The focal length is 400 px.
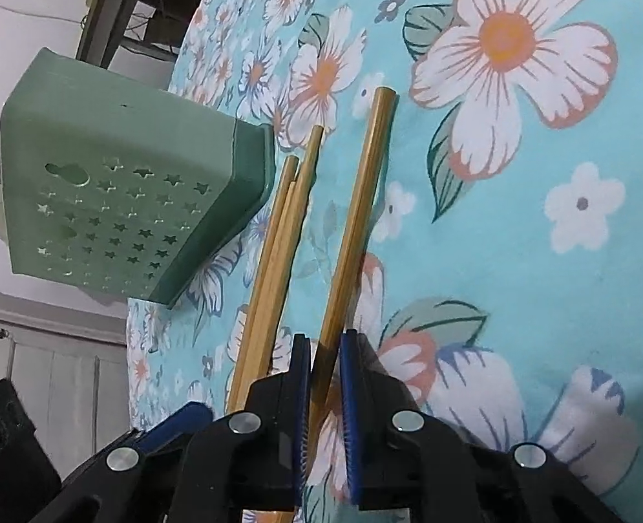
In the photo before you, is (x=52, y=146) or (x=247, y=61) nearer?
(x=52, y=146)

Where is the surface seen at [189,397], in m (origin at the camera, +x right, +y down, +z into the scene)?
(-0.084, 0.087, 0.234)

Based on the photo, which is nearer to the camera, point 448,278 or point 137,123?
point 448,278

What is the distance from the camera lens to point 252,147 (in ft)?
0.678

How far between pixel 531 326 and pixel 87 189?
20.2 cm

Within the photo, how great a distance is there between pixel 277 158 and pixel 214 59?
0.792 feet

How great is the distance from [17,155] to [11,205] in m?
0.047

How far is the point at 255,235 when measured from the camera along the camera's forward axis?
196 millimetres

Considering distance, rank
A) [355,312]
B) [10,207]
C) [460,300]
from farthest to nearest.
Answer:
[10,207]
[355,312]
[460,300]

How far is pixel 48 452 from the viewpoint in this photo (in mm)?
1200

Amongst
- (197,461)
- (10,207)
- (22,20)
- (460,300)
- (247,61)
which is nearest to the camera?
(197,461)

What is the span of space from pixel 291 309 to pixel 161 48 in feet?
5.590

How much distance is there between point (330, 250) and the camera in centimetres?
13.9

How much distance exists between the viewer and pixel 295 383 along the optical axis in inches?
3.89

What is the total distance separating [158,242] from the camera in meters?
0.231

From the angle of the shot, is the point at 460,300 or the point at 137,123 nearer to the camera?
the point at 460,300

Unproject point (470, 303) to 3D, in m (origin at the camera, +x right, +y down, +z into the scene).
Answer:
(0.035, 0.010, 0.088)

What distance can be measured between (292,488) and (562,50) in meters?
0.113

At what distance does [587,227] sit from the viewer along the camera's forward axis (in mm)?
67

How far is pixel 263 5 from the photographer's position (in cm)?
25.6

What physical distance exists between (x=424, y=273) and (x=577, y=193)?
4.5 cm

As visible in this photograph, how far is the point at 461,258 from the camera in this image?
0.304ft

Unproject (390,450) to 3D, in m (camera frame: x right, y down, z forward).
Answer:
(0.014, 0.039, 0.074)
